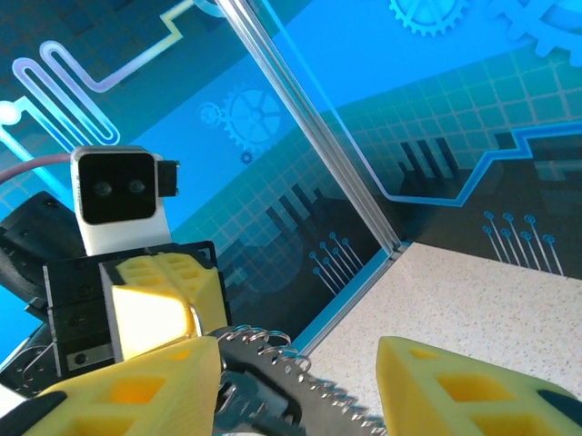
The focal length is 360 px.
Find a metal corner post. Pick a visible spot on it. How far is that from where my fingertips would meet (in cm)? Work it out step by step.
Where the fingertips would meet: at (297, 353), depth ≈ 9.3 cm
Metal corner post: at (245, 23), depth ≈ 74.6 cm
Ahead = object depth - fingertip depth = 74.6 - 9.3 = 65.3 cm
Right of the fingertips ≈ -9.9 cm
Down from the fingertips ≈ -45.4 cm
Distance = sqrt(ahead^2 + right^2 + down^2) = sqrt(65.3^2 + (-9.9)^2 + (-45.4)^2) = 80.1 cm
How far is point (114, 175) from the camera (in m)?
0.200
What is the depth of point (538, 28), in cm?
38.4
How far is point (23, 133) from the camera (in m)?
0.627
